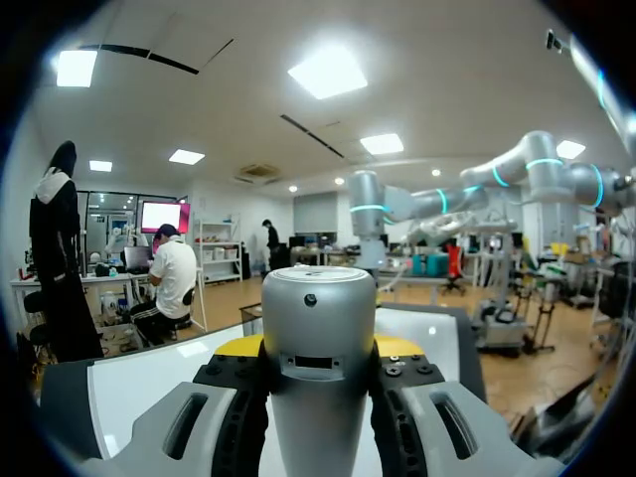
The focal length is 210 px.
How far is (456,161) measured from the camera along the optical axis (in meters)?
3.21

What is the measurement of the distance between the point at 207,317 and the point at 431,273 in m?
2.72

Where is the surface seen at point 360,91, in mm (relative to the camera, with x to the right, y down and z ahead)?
(407, -1694, 1832)

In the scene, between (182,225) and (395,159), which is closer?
(182,225)

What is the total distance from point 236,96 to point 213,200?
11.129 feet

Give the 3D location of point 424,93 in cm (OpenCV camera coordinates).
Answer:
(113.1, -169.6, 168.3)

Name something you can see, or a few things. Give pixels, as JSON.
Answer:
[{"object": "grey probe", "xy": [318, 298]}]

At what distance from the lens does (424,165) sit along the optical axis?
3.63m

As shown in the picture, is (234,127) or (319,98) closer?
(319,98)

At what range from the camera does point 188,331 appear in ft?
6.35

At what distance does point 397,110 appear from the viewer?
2.13m

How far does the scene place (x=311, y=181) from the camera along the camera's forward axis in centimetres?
509.3

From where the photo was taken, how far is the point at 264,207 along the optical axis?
586.3 cm

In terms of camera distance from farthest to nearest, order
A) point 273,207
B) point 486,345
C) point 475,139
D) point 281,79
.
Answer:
1. point 273,207
2. point 475,139
3. point 281,79
4. point 486,345

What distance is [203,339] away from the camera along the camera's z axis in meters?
0.45

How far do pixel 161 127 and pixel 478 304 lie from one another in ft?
15.62

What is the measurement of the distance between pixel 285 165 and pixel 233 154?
1.15 meters

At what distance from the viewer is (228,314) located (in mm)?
2649
